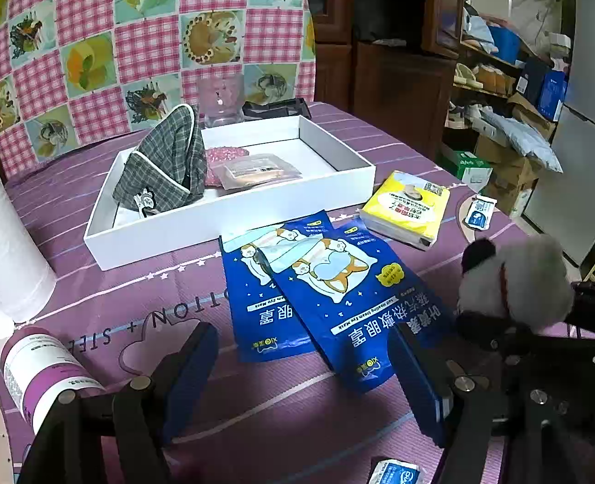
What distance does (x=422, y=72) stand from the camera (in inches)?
25.03

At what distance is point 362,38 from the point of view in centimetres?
52.3

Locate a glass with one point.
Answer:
[222,95]

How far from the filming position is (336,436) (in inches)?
4.68

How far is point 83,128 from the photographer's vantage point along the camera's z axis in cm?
42.6

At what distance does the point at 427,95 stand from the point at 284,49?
1.540 feet

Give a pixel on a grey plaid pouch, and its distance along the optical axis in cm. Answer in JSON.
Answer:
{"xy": [167, 163], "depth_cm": 22.3}

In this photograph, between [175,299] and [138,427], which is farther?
[175,299]

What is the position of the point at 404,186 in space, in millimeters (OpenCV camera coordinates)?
(107, -56, 264)

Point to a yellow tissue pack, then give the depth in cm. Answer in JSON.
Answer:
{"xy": [405, 209], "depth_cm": 23.4}

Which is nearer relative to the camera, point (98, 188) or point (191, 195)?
point (191, 195)

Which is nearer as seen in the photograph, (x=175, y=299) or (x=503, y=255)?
(x=503, y=255)

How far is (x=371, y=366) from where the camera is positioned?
142 mm

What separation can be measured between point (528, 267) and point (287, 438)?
0.153 meters

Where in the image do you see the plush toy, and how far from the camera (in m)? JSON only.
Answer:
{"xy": [521, 278], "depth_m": 0.112}

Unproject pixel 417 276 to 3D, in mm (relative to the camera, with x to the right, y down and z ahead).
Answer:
(91, 26, 200)

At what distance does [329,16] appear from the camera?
0.482 meters

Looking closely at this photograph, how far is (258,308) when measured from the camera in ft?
0.581

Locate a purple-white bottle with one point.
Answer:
[43,375]

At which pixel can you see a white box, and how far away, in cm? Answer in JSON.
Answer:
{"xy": [250, 215], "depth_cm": 23.0}

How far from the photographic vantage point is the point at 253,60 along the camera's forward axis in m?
0.480

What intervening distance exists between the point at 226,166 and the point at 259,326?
0.175 meters

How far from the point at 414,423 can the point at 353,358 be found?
0.174ft
